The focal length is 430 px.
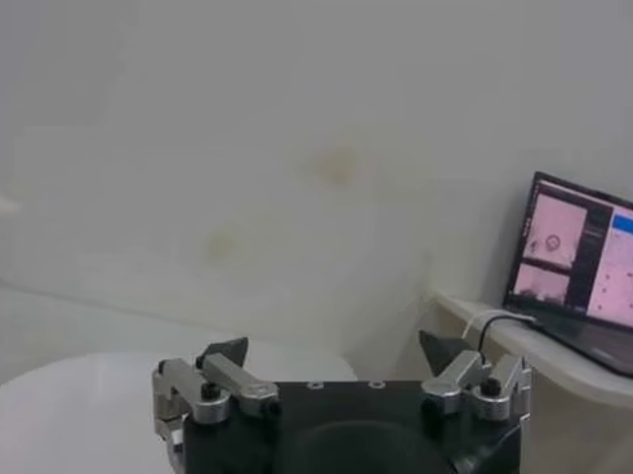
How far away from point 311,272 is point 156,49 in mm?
433

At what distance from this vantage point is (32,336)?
521 mm

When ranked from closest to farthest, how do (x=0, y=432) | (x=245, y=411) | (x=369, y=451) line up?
(x=369, y=451)
(x=245, y=411)
(x=0, y=432)

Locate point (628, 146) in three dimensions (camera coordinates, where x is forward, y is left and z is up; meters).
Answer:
(0.833, -0.616, 0.179)

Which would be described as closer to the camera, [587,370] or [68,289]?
[587,370]

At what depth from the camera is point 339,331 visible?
76.9 centimetres

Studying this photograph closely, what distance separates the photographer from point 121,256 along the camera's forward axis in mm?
680

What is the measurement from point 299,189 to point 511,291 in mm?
414

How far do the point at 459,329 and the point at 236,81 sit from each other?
21.26 inches

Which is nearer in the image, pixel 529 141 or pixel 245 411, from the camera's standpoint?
pixel 245 411

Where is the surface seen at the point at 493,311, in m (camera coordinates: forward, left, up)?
(0.660, -0.276, -0.116)

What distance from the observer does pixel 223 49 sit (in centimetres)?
67.2

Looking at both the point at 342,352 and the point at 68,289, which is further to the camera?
the point at 342,352

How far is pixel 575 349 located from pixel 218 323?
54.3 centimetres

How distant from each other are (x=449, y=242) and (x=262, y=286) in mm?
352

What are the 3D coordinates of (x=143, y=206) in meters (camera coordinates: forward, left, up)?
(0.679, 0.277, 0.048)

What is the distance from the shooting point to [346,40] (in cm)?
70.4

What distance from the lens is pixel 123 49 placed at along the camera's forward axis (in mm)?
647

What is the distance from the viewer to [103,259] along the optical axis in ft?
2.214

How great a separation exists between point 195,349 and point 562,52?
0.822 meters

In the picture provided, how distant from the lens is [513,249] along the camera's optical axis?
0.814 meters

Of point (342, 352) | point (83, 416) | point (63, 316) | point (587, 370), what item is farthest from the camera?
point (342, 352)

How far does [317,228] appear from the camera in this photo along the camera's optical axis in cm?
73.7
